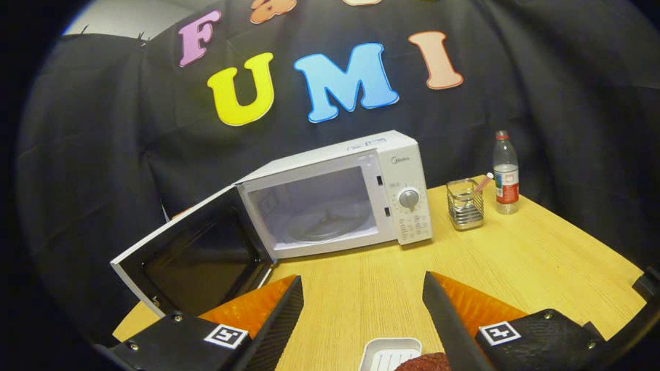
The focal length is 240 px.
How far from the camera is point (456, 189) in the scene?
0.514 m

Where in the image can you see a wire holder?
(465, 204)

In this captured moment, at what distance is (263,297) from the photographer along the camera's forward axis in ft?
0.373

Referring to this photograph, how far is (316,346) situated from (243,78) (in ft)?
3.278

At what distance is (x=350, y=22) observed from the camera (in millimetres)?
722

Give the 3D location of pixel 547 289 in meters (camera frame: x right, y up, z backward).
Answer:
(0.291, -0.169, -0.191)

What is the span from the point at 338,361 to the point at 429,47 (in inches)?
41.72

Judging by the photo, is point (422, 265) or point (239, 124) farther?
point (239, 124)

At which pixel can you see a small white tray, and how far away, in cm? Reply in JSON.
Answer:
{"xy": [385, 360], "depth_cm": 20.6}

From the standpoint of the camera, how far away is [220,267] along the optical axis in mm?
374

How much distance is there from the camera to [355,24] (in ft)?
2.368

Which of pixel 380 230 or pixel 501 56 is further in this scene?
pixel 501 56

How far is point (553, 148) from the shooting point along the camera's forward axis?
55.7cm

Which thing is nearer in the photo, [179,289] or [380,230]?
[179,289]

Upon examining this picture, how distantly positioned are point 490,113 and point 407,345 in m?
0.895

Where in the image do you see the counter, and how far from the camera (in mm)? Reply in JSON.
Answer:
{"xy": [546, 262], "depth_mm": 234}

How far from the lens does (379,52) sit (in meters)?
0.745

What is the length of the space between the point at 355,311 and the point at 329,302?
2.16 inches

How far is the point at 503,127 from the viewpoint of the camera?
695 millimetres

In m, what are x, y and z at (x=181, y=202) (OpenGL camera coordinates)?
(-0.692, -0.089, -0.949)
